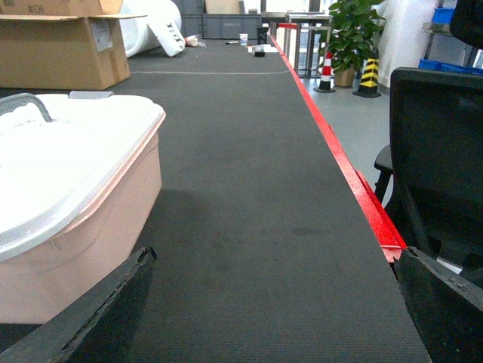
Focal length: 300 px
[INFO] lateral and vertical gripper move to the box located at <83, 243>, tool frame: 15 cm to the left and 10 cm down
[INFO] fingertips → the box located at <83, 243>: 22 cm
